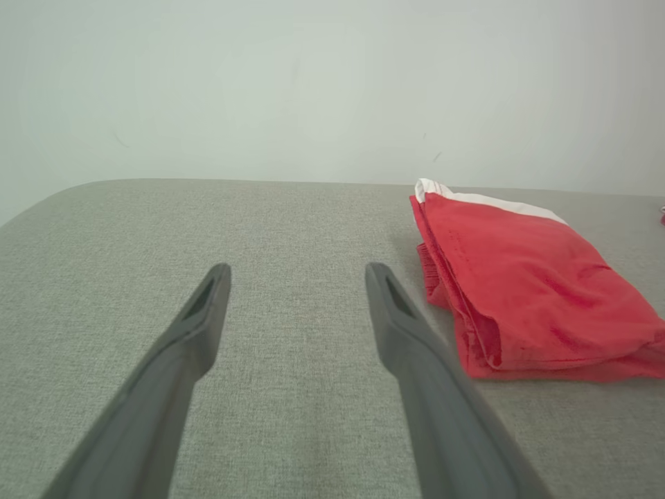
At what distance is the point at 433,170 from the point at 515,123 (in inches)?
6.32

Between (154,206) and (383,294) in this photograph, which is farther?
(154,206)

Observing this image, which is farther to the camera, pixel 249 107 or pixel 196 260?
pixel 249 107

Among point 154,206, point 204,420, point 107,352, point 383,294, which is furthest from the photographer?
point 154,206

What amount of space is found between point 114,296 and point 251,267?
0.356 feet

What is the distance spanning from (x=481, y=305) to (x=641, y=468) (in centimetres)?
11.9

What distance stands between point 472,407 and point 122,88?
0.679 metres

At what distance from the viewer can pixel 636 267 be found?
0.334m

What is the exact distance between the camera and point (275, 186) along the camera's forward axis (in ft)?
1.466

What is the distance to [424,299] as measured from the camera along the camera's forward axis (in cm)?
26.0

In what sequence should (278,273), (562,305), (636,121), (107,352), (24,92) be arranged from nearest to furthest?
(107,352) → (562,305) → (278,273) → (24,92) → (636,121)

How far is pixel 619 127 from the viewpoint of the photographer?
26.26 inches

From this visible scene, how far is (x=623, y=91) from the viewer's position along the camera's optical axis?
63.5 cm

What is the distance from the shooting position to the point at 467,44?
0.573 m

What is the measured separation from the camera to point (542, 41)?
22.95 inches

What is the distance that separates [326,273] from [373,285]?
0.177 m

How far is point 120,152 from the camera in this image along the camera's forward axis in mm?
580

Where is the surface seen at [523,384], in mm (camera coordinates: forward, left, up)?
(213, -118, -84)

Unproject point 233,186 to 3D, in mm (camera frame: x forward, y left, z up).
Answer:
(438, 132, 84)

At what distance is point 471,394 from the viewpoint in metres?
0.067

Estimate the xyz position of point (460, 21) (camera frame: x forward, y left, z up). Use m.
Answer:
(0.555, -0.202, 0.363)

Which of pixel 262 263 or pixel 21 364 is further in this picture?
pixel 262 263

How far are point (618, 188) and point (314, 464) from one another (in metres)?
0.852
